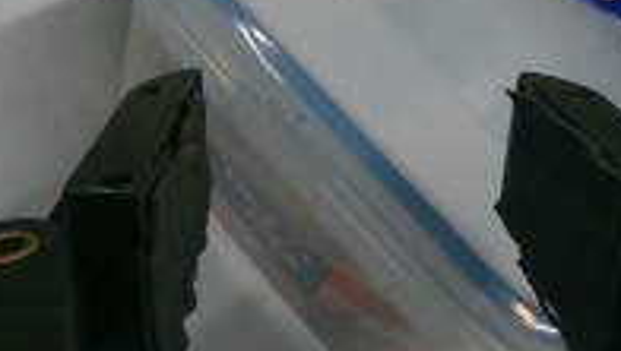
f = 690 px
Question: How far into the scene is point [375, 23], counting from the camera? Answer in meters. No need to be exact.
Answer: Approximately 0.13 m

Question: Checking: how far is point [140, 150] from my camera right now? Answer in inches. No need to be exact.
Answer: Approximately 3 in

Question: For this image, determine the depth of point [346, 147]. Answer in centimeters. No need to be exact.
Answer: Approximately 11 cm

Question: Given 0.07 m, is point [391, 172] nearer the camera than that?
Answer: No

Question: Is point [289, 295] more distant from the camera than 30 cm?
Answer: No

